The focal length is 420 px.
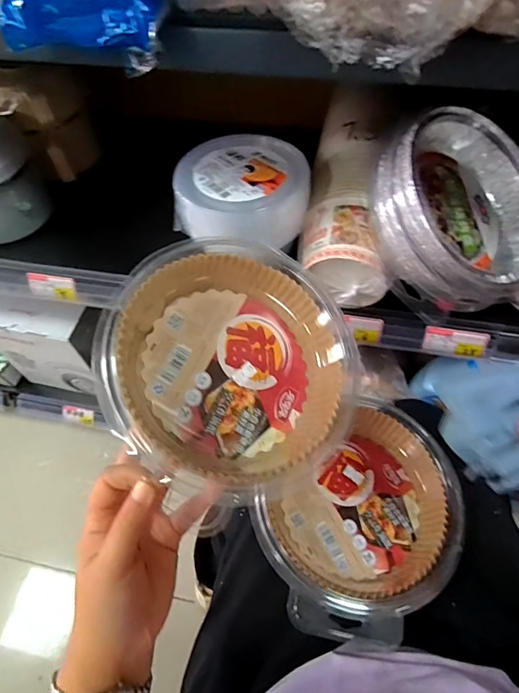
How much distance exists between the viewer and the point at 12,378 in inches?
35.45

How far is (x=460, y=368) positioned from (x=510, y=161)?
0.971 feet

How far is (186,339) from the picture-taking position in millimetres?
367

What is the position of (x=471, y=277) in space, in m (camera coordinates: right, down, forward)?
(0.194, -0.063, 0.388)

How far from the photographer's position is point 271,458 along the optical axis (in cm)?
36.5

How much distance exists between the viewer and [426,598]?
0.39 m

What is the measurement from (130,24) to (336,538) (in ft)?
1.57

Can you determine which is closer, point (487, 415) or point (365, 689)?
point (487, 415)

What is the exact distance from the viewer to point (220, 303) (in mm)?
392

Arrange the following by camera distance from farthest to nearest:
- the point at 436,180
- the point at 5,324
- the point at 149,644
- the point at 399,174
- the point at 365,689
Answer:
the point at 5,324 → the point at 436,180 → the point at 399,174 → the point at 365,689 → the point at 149,644

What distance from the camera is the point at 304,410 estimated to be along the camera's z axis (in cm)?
38.9

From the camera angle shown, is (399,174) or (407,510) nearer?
(399,174)

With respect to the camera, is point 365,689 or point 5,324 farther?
point 5,324

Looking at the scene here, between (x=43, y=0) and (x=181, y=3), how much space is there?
9.7cm

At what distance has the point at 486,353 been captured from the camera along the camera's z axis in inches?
20.08

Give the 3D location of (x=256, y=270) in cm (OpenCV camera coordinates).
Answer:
(-0.2, -6.9, 38.6)

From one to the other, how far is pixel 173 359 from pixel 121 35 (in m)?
0.24

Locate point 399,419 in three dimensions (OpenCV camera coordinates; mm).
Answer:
(157, 82, 476)

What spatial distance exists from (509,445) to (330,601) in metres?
0.21

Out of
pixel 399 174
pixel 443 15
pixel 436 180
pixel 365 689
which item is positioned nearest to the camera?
pixel 443 15

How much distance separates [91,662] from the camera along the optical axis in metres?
0.27

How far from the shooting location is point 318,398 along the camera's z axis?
389 mm

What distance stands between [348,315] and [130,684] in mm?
413
